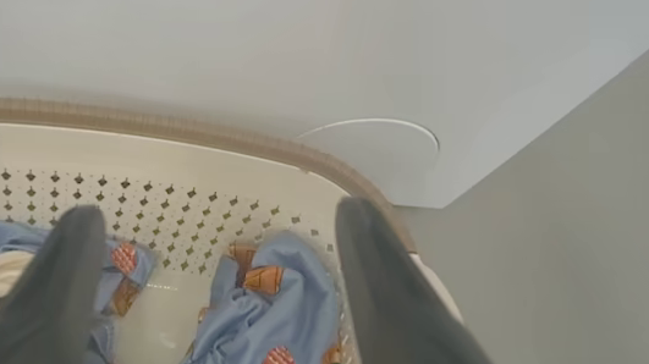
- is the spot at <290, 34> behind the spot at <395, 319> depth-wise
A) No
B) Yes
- B
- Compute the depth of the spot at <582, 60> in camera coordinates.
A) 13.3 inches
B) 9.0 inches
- A
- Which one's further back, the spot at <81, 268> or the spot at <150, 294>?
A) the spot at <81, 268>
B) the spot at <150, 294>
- B
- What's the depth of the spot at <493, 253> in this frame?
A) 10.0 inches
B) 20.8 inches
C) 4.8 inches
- B
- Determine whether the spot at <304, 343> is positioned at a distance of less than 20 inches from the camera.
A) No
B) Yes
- B
